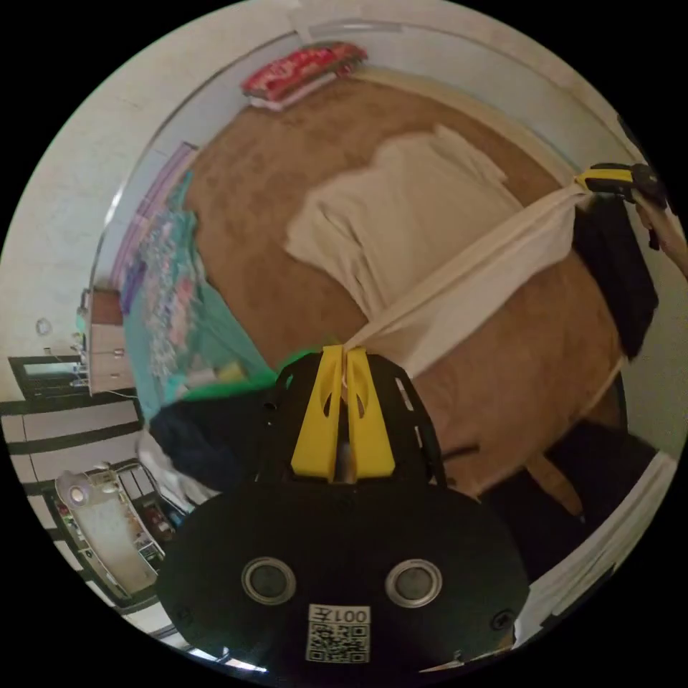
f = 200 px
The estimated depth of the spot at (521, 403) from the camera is 12.6 inches.
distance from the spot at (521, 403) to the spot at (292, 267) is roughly 24.7 inches
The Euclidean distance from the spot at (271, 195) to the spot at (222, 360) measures 21.9 inches.
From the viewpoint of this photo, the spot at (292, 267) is 19.4 inches away.
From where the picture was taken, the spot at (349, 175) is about 16.8 inches away.
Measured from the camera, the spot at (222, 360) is 22.6 inches away.
